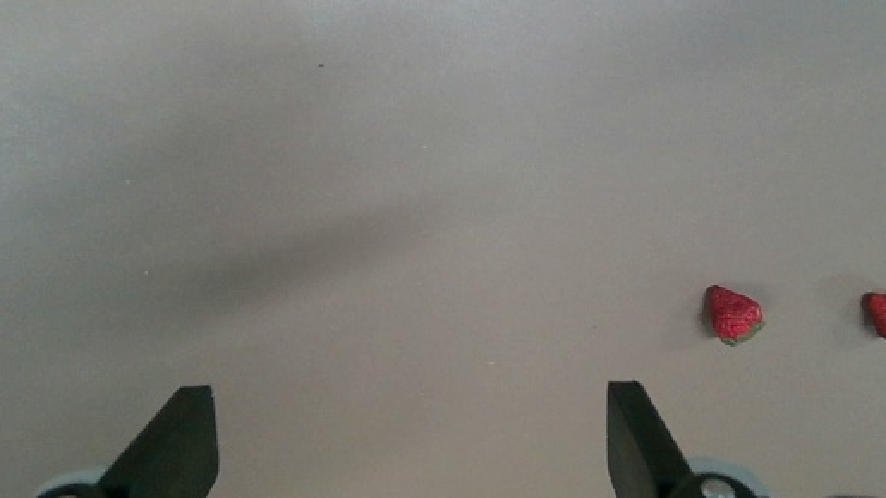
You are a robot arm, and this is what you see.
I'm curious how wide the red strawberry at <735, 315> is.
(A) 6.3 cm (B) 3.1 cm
B
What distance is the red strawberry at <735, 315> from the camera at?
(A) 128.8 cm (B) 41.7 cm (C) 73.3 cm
B
